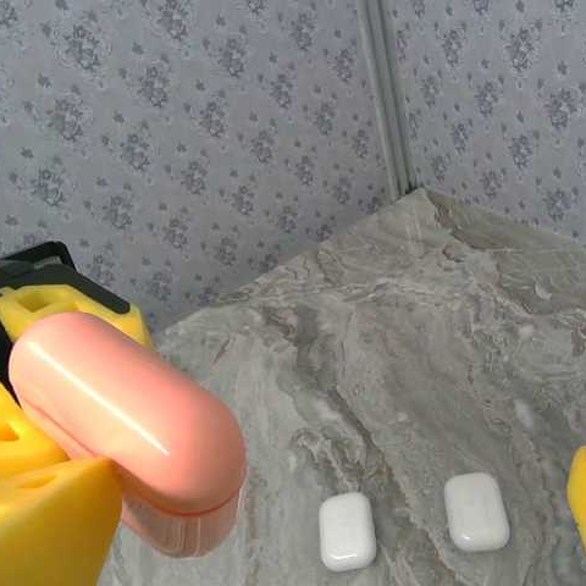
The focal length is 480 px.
The gap between the jaw tips and the case at (130, 427) is about 4.2 cm.
